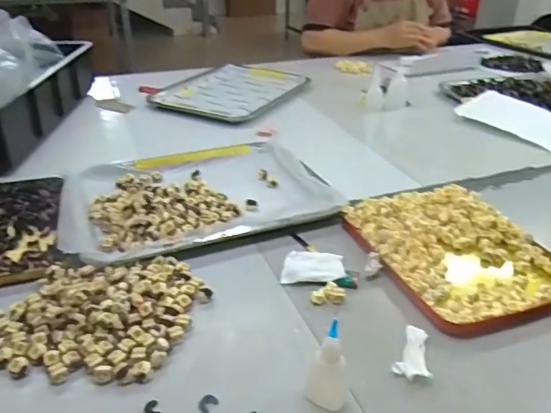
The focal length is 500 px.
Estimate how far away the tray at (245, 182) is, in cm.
72.4
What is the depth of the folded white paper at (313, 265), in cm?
59.3
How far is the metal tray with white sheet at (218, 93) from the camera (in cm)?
118.0
